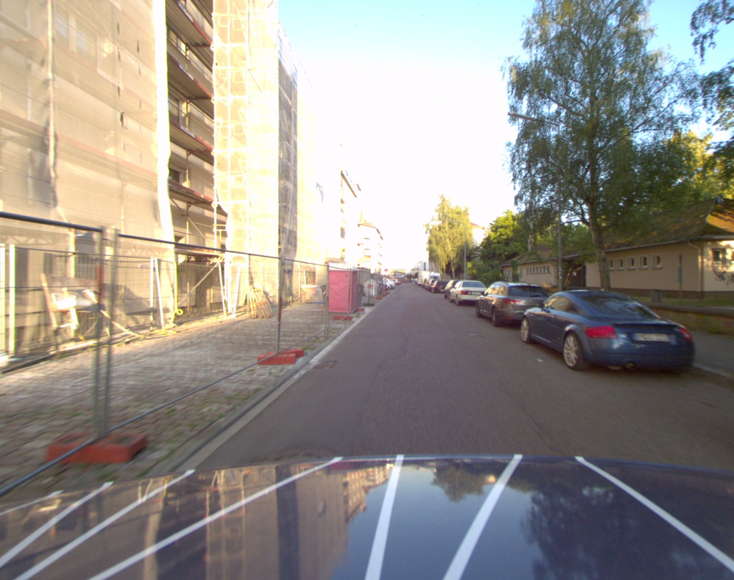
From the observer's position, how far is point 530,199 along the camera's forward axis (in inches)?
667

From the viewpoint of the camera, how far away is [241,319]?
1411 cm

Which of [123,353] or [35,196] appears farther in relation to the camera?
[35,196]

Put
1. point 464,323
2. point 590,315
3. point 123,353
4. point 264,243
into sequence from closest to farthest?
point 590,315, point 123,353, point 464,323, point 264,243

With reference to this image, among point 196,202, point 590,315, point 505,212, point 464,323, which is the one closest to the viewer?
point 590,315

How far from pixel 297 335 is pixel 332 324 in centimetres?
235

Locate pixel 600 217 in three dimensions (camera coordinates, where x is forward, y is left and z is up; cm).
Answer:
(1398, -1009, 313)

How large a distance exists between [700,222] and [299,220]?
78.5 feet

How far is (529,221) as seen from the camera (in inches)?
662

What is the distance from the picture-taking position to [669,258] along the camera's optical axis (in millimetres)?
18322

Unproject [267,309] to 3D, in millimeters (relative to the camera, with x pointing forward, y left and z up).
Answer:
(14181, 3807, -776)

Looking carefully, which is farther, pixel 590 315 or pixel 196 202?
pixel 196 202

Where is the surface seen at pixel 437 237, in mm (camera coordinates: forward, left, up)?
(59064, -12529, 9065)

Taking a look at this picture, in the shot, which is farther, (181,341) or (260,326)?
(260,326)

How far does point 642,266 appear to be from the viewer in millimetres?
20736

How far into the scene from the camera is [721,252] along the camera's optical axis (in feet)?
52.1

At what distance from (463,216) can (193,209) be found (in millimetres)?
56349

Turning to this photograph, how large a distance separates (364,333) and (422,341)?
2.37 metres

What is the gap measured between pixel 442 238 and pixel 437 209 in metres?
5.66

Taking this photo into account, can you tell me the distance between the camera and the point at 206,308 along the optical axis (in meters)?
16.4

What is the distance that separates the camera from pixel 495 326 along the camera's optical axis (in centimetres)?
1052

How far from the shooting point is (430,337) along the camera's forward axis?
9923mm

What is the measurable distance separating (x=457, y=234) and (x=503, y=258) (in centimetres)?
948
